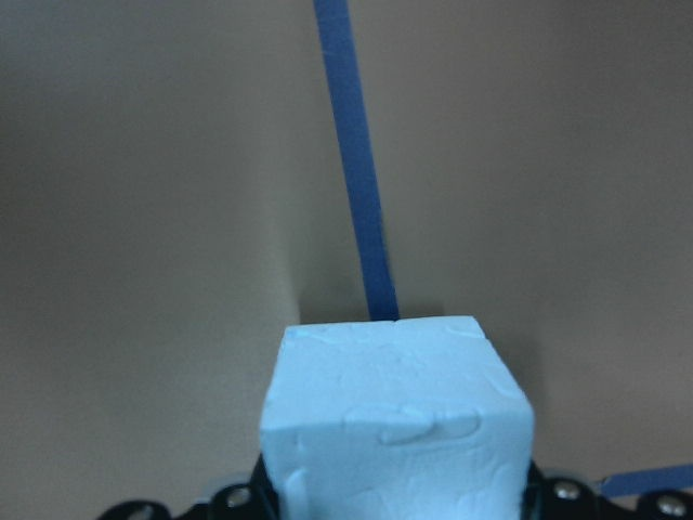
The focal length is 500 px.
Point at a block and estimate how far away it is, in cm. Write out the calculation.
Pixel: (401, 419)
Endpoints: (261, 418), (532, 418)
Apparent span = 532 - 261 = 271 px
Actual span ≈ 6.3 cm
Distance = focal length · actual span / apparent span = 500 · 6.3 / 271 = 11.6 cm
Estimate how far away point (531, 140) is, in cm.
16.0
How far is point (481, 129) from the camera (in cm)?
16.1
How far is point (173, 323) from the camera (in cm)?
18.3
